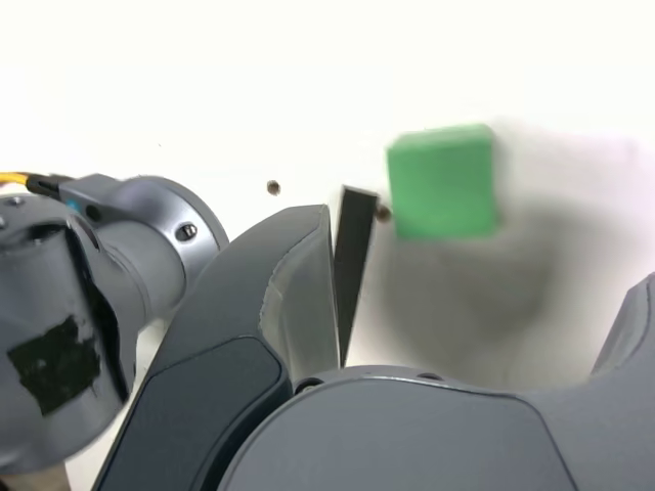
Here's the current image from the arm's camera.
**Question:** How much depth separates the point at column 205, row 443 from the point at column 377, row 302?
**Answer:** About 17.9 cm.

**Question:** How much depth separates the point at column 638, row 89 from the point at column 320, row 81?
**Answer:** About 3.9 cm.

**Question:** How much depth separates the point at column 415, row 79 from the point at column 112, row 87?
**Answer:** About 5.4 cm.

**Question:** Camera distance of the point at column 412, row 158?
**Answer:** About 15.7 cm.

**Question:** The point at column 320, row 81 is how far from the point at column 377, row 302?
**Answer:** About 12.6 cm.

